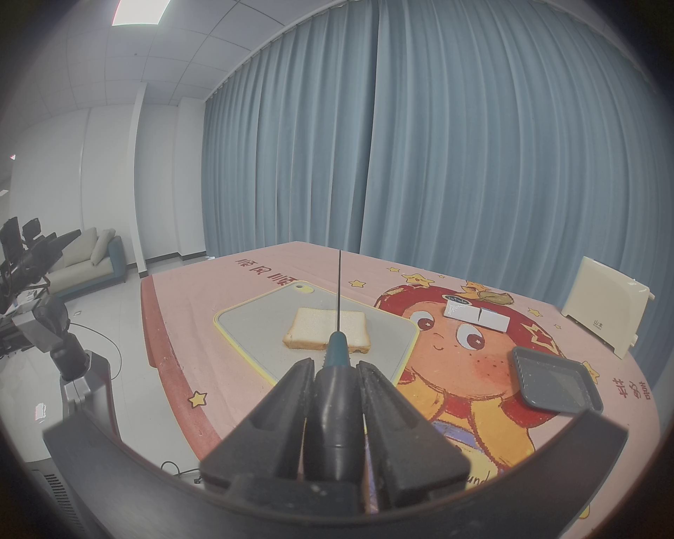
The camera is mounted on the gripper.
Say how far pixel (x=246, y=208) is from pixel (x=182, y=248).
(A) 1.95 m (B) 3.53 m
A
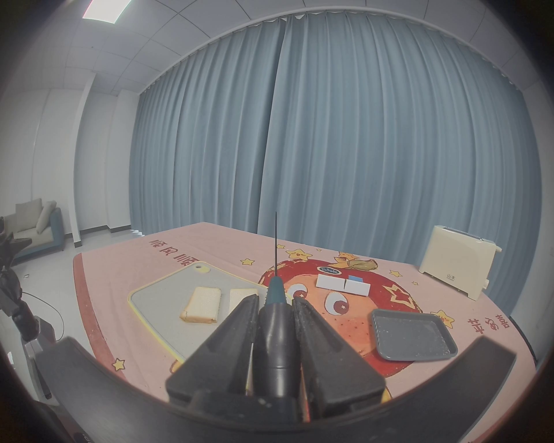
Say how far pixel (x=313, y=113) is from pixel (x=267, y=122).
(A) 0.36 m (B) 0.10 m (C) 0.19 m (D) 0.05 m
A
